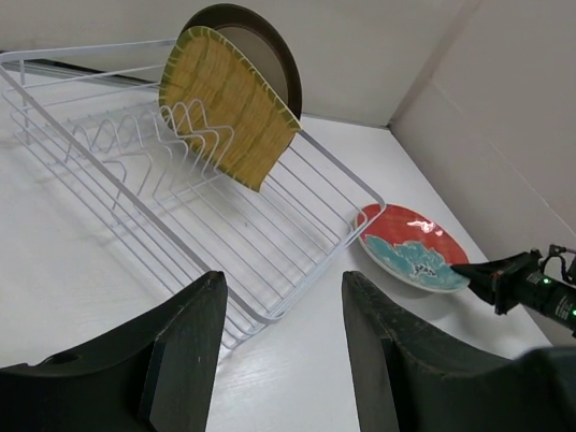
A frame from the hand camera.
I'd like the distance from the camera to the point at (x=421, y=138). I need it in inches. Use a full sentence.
The range from the camera to the point at (x=421, y=138) is 40.6in.
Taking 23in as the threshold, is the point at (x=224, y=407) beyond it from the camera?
no
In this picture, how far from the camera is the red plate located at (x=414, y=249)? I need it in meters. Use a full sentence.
Looking through the camera, the red plate located at (x=414, y=249) is about 0.703m away.
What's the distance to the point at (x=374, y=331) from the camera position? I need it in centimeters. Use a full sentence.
Seen from the camera, the point at (x=374, y=331) lies at a depth of 8.9cm.
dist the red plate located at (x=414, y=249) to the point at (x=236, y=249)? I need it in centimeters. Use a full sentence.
From the red plate located at (x=414, y=249) to the point at (x=236, y=249) it is 31.7cm.
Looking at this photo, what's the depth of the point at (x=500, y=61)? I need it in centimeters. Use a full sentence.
The depth of the point at (x=500, y=61) is 85.8cm.
